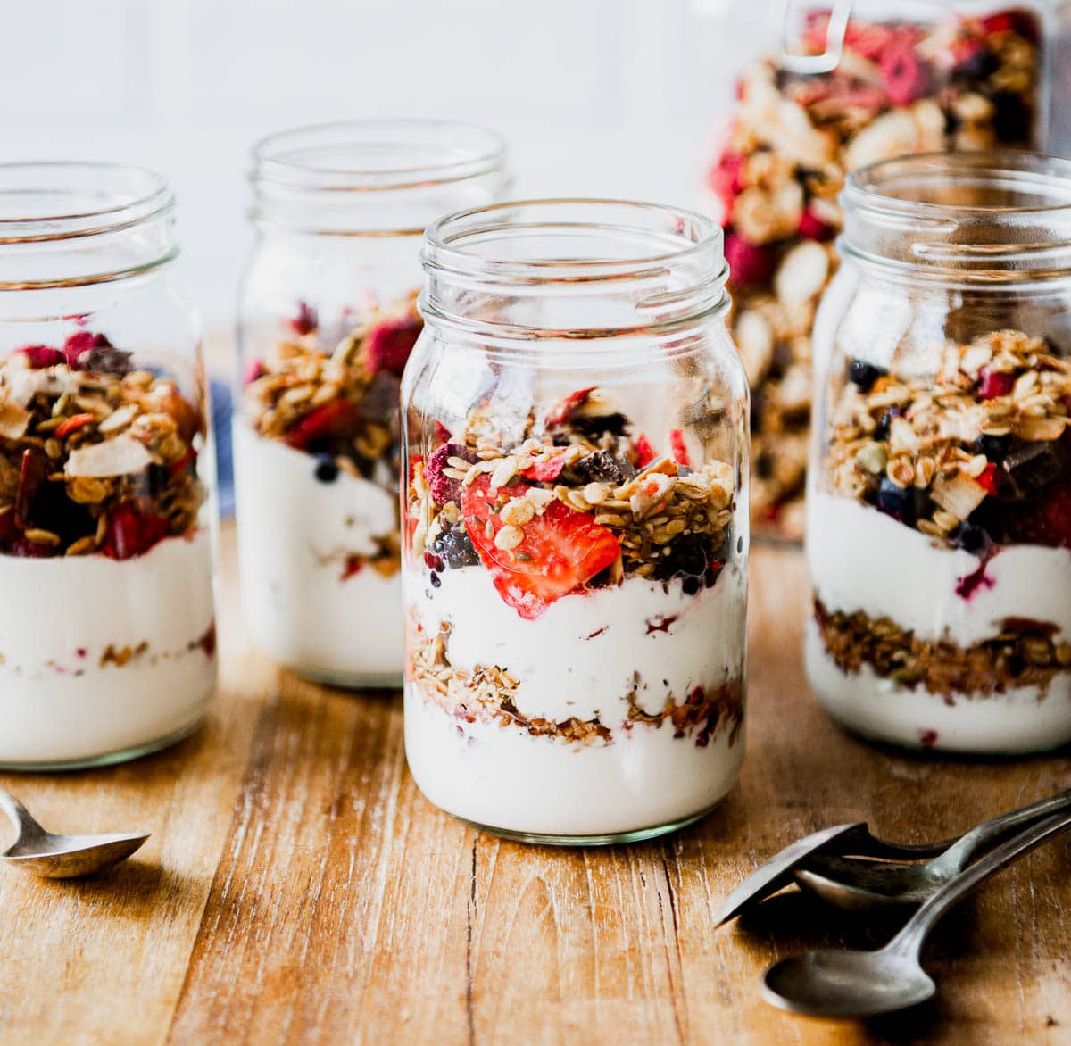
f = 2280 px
The red strawberry slice @ x=540, y=548 is approximately 2.5 cm in width.
The glass mason jar @ x=573, y=521 measures 7.6 cm across.
